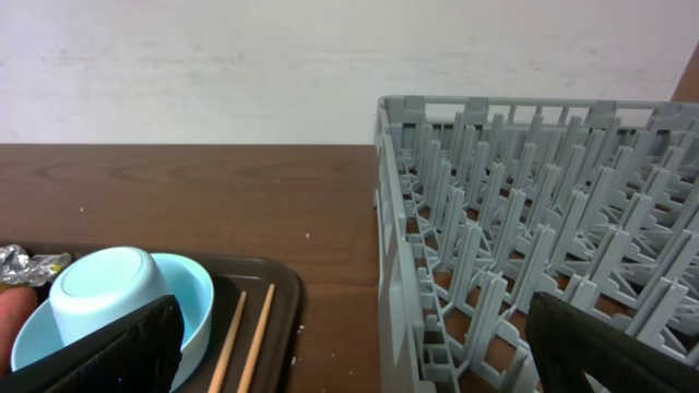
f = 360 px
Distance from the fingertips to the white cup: 18.3 cm.
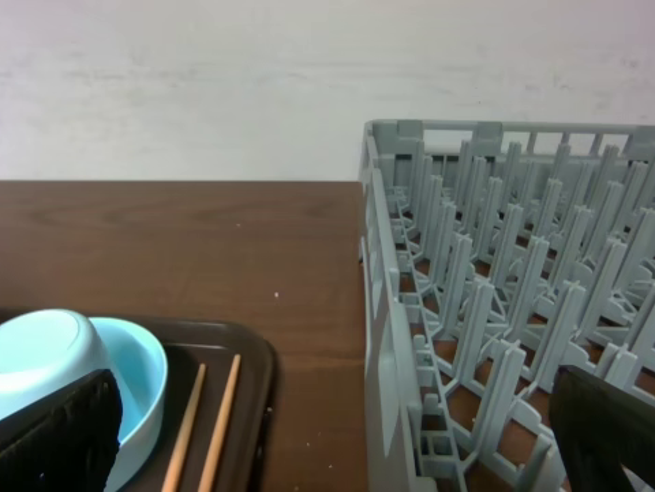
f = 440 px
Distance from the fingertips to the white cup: 18.2 cm.
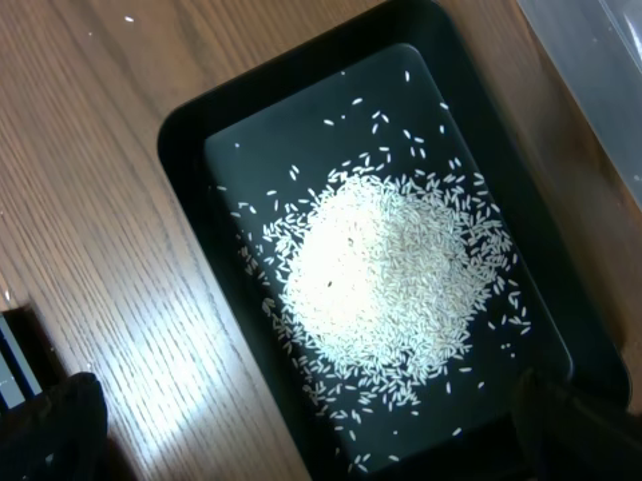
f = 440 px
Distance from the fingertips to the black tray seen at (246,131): 22.2 cm.
